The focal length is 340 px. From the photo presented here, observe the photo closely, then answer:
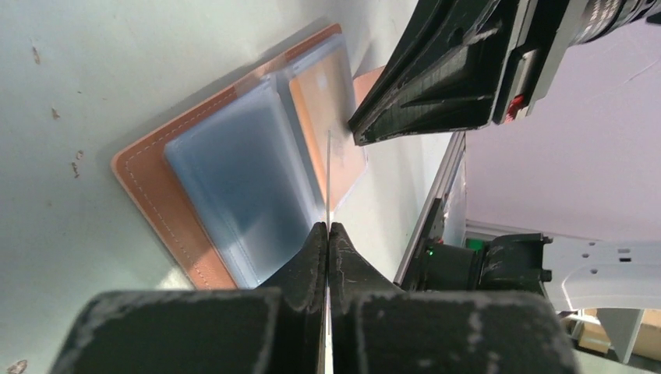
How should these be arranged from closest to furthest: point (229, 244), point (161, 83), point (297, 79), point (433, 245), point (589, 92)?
point (161, 83) < point (229, 244) < point (297, 79) < point (433, 245) < point (589, 92)

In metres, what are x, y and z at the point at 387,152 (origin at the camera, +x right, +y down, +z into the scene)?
(0.051, -0.034, 0.314)

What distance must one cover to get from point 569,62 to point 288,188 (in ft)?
1.727

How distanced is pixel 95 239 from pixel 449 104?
0.610 ft

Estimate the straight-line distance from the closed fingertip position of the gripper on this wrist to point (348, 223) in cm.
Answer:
11.1

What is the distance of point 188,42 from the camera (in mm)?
125

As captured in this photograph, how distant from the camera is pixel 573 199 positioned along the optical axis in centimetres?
63.8

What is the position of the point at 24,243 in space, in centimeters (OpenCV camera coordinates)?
(-8.3, 1.5, 9.0)

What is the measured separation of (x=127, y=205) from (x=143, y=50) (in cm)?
5.2

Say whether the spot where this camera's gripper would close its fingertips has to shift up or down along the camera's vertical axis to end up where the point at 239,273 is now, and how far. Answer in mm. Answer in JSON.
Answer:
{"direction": "down", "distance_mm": 21}

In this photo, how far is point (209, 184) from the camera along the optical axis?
0.130 metres

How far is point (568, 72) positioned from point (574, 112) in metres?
0.070

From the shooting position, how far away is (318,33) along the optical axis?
7.64 inches

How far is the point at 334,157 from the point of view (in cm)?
20.4

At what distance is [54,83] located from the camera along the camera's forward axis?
3.60 inches

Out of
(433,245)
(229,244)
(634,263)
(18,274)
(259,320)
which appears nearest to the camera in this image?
(259,320)

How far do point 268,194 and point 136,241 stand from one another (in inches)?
2.38

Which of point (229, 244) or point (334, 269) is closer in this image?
point (334, 269)

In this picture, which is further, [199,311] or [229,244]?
[229,244]

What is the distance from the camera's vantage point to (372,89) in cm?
19.5

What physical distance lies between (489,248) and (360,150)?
0.865ft

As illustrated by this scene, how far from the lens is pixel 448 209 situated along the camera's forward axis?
0.551 meters

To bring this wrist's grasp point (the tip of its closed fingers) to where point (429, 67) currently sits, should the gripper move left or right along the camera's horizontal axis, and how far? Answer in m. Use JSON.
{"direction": "right", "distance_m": 0.051}

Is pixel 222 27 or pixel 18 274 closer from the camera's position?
pixel 18 274

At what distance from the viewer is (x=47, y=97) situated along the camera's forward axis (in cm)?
9.0

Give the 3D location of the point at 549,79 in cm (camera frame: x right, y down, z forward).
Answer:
(11.3, -5.7, 17.3)

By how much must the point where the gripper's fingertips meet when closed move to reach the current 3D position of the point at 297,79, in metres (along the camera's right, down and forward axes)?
(-0.016, -0.072, 0.016)
